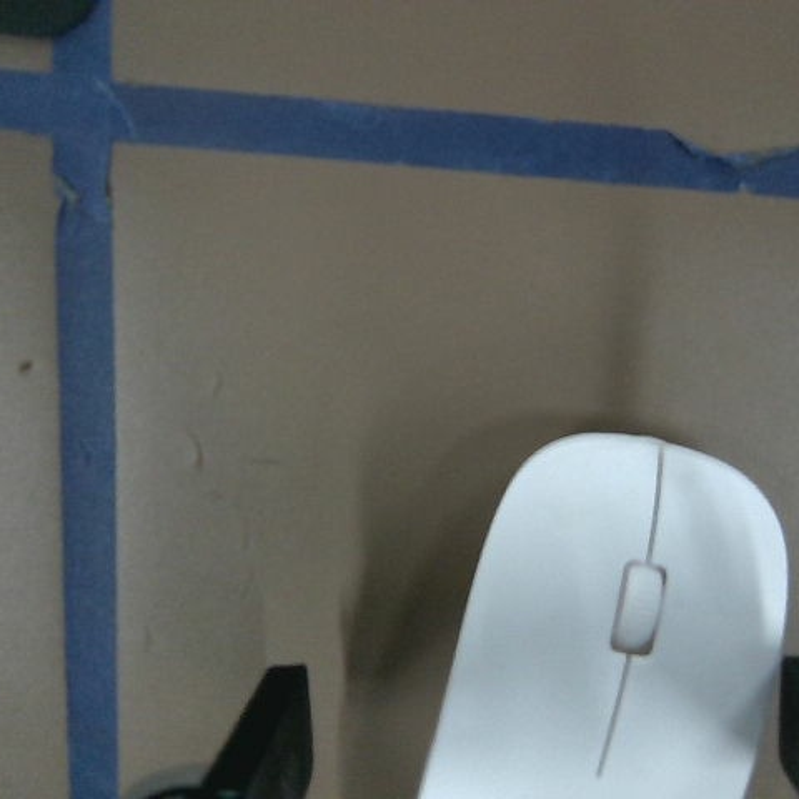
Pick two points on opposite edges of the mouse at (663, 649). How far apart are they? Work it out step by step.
Real size ≈ 5.6 cm
Opposite edges: (467, 599), (775, 678)
Size in the image = sqrt((775 - 467)^2 + (678 - 599)^2) = 318 px
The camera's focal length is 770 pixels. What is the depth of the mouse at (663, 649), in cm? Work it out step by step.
Distance from the camera = focal length * real size / size in the image = 770 * 5.6 / 318 = 13.6 cm
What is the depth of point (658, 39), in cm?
13.4
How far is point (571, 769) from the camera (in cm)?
13.4
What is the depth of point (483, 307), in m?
0.14
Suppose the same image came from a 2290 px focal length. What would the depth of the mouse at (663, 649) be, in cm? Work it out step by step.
Distance from the camera = focal length * real size / size in the image = 2290 * 5.6 / 318 = 40.3 cm
